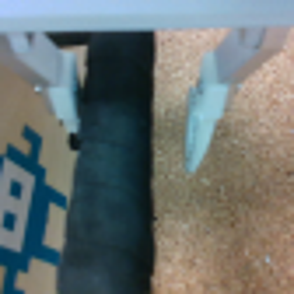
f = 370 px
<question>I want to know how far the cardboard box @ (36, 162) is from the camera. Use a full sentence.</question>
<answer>The camera is separated from the cardboard box @ (36, 162) by 20.5 centimetres.</answer>
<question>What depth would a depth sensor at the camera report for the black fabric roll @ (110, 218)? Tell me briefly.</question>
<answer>The depth at the black fabric roll @ (110, 218) is 11.6 centimetres.</answer>
